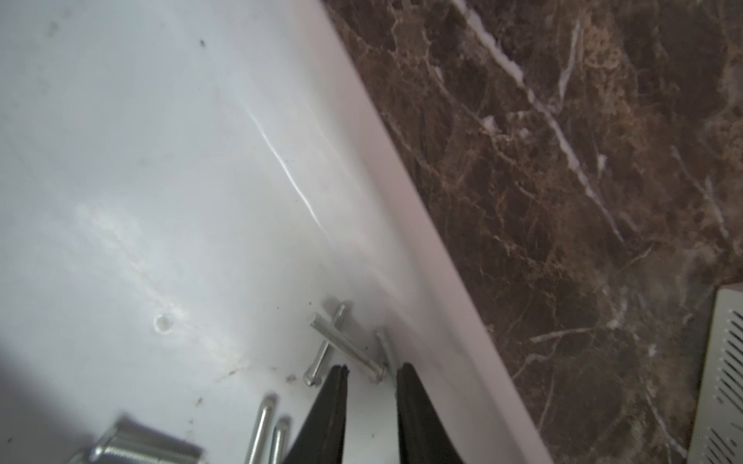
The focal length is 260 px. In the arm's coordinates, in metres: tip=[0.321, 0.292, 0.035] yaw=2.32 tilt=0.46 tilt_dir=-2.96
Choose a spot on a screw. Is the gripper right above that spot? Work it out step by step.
Screw: at (336, 339)
Where the gripper would land: (358, 353)
Offset right in the picture ≈ -0.009 m
Offset up in the picture ≈ 0.007 m
Picture right, in the arm's axes = (cos(yaw), sin(yaw)) = (cos(2.32), sin(2.32)) = (-0.681, 0.732)
Picture up, in the arm's axes = (-sin(yaw), cos(yaw)) = (-0.732, -0.681)
Move = offset right × picture right + offset up × picture up = -0.009 × (-0.681, 0.732) + 0.007 × (-0.732, -0.681) = (0.001, -0.011) m
Goal = tip + move = (0.321, 0.292) + (0.001, -0.011) = (0.322, 0.281) m
Distance to move = √(0.001² + (-0.011)²) = 0.011 m
Lined up (within 0.02 m)? 0.011 < 0.02, so yes
